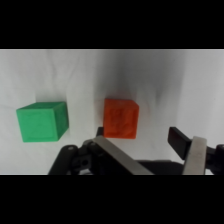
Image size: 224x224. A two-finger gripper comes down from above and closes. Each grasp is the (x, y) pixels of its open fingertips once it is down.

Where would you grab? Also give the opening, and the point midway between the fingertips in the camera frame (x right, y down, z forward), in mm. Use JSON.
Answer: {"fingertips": [[99, 116], [140, 117]], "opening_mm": 71, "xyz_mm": [13, 6, 207]}

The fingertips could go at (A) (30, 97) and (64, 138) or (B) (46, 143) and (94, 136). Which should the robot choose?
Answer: A

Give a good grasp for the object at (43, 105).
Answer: [[25, 102], [68, 135]]

